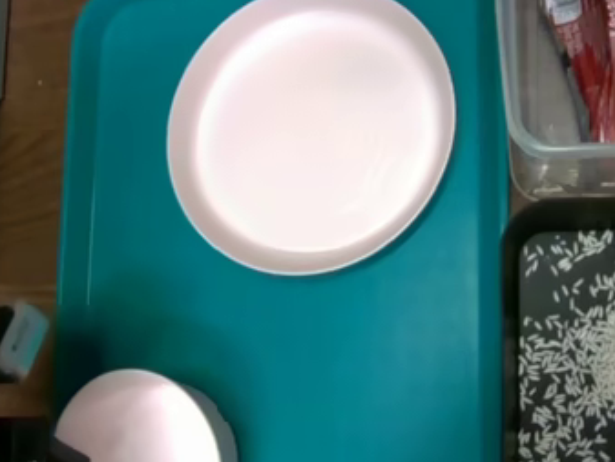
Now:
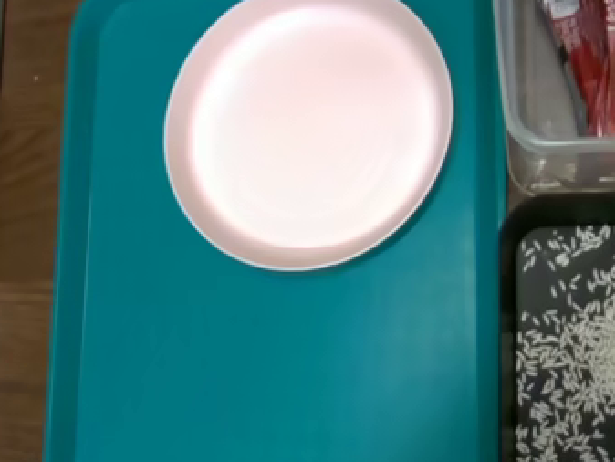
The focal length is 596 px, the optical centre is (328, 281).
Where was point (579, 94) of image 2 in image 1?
[581, 99]
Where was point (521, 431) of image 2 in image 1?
[523, 436]
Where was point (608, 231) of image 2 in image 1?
[611, 235]
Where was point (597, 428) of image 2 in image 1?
[600, 433]
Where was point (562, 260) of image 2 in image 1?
[565, 265]
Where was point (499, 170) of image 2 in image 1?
[501, 175]
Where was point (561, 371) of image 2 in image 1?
[563, 376]
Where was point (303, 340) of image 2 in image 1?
[306, 344]
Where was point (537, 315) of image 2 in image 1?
[539, 319]
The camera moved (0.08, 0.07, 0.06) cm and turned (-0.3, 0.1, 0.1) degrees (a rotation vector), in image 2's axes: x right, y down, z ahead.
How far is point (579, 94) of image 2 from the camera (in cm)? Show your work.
Match in image 1: (581, 99)
Lens distortion: small
Without the rotation = (581, 99) rotated by (0.3, -0.1, -0.1) degrees = (580, 95)
Parallax in x = 580 − 579 = 1 px, too small to triangulate
Depth by eye ≈ 33.5 cm
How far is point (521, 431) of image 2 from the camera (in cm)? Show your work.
Match in image 1: (523, 436)
Lens distortion: small
Without the rotation = (523, 436) rotated by (0.3, -0.1, -0.1) degrees = (522, 432)
Parallax in x = 522 − 521 = 1 px, too small to triangulate
Depth by eye ≈ 32.9 cm
